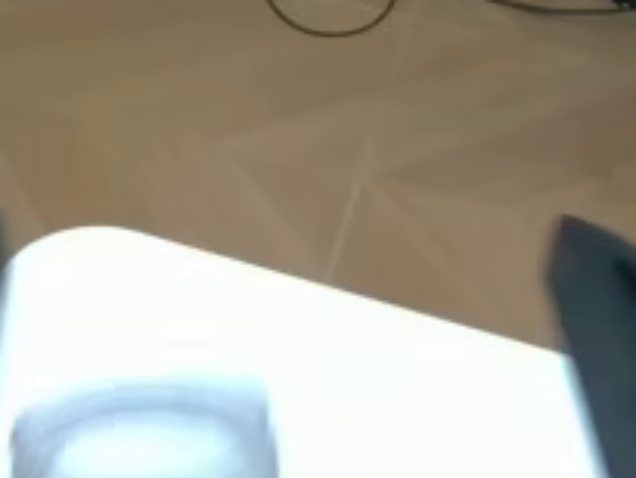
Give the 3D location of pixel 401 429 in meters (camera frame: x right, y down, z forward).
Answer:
(0.020, 0.047, 0.249)

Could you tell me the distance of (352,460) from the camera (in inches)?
9.51

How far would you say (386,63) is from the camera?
61.28 inches

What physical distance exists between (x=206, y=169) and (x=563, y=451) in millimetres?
1125

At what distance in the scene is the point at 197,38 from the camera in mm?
1541

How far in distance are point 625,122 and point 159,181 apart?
2.261ft

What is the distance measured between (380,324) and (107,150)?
3.695ft

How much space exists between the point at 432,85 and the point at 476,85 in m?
0.066

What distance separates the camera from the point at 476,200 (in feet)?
4.486

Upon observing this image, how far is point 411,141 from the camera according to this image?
1.434m

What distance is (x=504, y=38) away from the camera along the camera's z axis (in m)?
1.637

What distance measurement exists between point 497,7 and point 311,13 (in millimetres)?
309

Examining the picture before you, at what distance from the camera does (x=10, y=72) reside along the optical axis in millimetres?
1435

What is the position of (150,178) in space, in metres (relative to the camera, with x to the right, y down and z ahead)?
(-0.224, -0.079, 1.319)

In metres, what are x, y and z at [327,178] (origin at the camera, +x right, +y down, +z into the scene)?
(0.009, -0.080, 1.361)

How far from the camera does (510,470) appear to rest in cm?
24.5

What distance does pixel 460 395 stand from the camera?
10.16 inches
